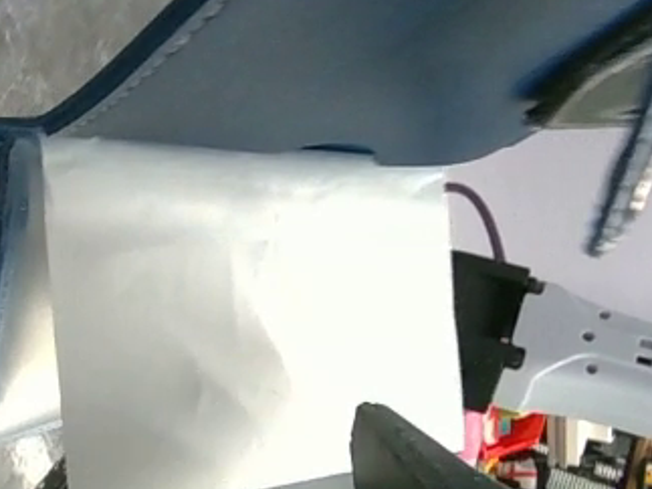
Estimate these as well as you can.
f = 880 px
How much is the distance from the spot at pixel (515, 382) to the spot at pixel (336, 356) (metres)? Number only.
0.335
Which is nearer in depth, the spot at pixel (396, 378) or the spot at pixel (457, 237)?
spot at pixel (396, 378)
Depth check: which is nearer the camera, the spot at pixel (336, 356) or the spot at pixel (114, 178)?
spot at pixel (114, 178)
